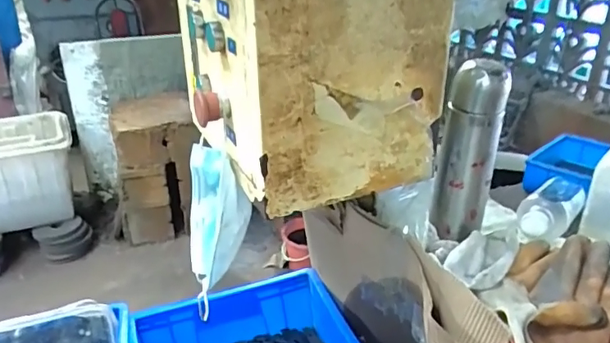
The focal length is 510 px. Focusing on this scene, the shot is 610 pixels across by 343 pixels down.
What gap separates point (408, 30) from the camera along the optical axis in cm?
46.8

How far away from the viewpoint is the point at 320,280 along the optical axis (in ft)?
2.659

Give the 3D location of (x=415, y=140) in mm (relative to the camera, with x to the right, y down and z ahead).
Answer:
(115, -32, 529)

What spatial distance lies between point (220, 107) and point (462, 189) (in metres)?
0.316

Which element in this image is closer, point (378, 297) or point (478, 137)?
point (478, 137)

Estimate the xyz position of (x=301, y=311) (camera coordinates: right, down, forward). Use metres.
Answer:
(-0.006, 0.232, 0.845)

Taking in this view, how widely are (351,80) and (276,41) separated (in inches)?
3.35

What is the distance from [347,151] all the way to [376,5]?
0.450 ft

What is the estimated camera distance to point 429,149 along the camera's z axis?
0.541 meters

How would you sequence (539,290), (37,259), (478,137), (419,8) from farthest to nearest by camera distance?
1. (37,259)
2. (478,137)
3. (539,290)
4. (419,8)

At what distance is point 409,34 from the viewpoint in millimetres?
469

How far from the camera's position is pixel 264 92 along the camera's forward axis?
432 mm

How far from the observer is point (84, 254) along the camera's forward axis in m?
2.123

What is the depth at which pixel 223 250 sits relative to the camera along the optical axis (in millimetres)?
555

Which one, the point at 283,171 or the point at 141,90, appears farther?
the point at 141,90

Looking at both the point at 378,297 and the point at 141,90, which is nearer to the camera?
the point at 378,297

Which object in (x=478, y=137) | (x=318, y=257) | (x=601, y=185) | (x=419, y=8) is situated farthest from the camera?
(x=318, y=257)

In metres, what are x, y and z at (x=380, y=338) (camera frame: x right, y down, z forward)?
(0.109, 0.239, 0.727)

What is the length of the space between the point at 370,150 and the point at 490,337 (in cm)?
20.7

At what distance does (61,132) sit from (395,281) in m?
1.857

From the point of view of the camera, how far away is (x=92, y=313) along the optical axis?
0.739 m

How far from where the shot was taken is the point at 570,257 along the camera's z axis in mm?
528

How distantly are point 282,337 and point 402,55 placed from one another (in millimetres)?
549
